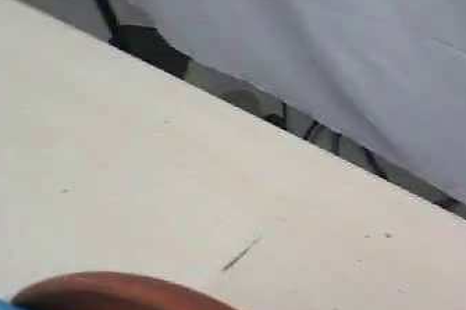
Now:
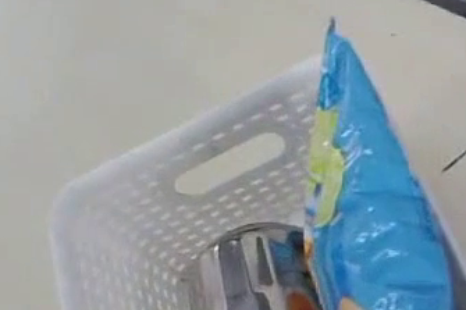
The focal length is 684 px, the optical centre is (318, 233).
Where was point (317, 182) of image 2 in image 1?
moved
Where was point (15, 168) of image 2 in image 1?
out of view
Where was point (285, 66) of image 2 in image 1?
[42, 152]
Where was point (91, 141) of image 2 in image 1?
out of view
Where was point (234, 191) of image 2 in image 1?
out of view
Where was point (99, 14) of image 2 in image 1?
out of view
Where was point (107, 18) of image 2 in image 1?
out of view
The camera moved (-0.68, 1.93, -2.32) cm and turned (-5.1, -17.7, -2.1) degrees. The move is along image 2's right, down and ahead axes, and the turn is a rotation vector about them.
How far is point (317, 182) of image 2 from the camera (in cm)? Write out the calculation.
In image 1: it moved, so can't triangulate
Depth by eye ≈ 21.1 cm
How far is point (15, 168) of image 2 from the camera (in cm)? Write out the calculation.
In image 1: out of view, so can't triangulate
Depth by eye ≈ 44.0 cm
